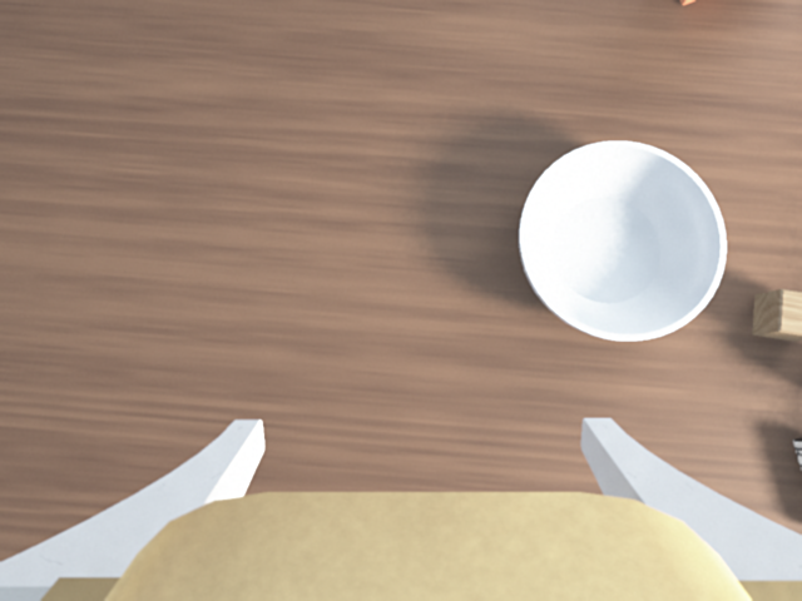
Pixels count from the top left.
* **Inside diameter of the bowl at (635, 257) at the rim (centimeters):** 10.6
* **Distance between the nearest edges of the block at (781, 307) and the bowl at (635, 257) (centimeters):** 3.6
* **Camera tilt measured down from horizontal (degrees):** 82
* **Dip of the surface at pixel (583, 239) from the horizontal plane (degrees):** 0
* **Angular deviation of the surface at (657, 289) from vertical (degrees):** 61
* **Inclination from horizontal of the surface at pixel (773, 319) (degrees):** 88
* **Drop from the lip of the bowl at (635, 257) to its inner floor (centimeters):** 2.6
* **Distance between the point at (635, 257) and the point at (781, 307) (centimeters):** 7.9
